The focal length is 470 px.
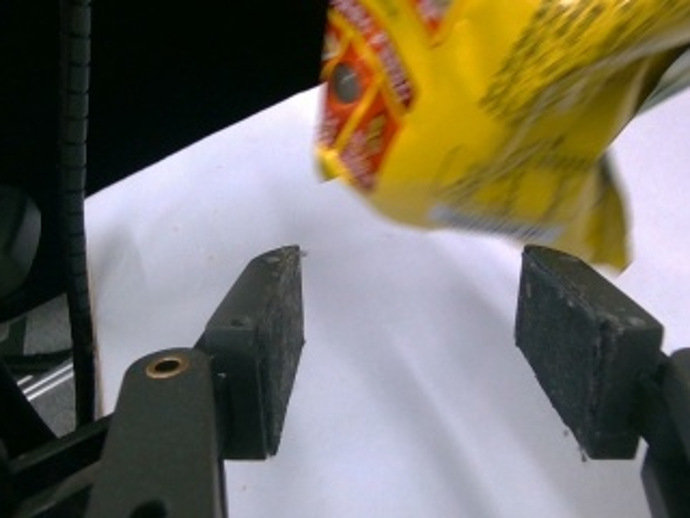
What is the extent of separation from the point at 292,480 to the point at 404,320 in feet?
0.26

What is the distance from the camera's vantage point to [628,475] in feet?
0.47

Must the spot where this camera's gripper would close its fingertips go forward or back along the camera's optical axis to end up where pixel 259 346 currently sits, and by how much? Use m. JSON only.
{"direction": "back", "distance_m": 0.037}

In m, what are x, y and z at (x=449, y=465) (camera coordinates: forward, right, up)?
(0.163, 0.037, -0.073)

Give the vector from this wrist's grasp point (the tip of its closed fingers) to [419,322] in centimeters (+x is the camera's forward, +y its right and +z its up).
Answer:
(9.3, 1.7, -2.2)

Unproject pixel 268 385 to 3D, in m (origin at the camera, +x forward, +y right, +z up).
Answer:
(0.077, -0.012, -0.020)

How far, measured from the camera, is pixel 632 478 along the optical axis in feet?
0.47

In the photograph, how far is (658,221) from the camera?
0.20 m

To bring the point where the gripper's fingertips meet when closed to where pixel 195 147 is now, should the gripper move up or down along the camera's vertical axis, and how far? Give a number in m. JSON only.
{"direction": "up", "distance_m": 0.091}

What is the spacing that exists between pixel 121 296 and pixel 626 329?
0.27 m

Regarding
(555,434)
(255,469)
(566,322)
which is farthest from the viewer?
(255,469)

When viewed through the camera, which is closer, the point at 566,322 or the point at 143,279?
the point at 566,322

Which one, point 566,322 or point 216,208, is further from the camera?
point 216,208

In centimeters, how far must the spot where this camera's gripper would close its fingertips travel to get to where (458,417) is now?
8.5

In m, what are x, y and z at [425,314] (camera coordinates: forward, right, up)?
(0.207, 0.036, -0.024)

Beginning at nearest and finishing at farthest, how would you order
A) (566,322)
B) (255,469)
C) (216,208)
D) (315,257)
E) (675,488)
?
(675,488) → (566,322) → (255,469) → (315,257) → (216,208)

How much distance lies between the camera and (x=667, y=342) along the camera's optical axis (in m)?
0.17

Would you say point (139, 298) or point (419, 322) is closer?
point (419, 322)

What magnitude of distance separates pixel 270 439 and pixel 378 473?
10.5cm

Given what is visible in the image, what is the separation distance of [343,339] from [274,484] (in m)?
0.06

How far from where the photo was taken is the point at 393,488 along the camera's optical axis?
0.16 m

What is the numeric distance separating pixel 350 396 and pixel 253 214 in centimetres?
14.1

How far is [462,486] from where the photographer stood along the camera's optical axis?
6.19 inches

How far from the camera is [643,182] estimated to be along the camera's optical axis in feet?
0.72

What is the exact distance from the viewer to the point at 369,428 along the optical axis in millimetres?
181

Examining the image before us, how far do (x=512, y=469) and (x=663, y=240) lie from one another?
0.12 metres

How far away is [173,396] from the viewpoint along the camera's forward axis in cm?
6.4
